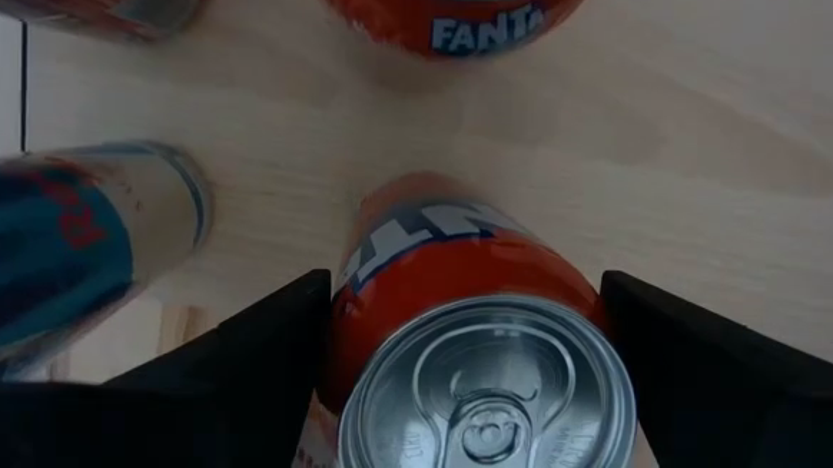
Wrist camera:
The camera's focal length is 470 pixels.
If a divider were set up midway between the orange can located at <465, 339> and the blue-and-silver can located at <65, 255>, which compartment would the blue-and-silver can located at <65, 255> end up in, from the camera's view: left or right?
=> left
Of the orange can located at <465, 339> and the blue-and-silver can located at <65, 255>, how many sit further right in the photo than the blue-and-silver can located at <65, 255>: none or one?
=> one
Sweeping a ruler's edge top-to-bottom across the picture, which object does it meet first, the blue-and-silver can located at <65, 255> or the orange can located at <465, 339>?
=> the blue-and-silver can
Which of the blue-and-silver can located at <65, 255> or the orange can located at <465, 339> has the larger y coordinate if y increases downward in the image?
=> the orange can
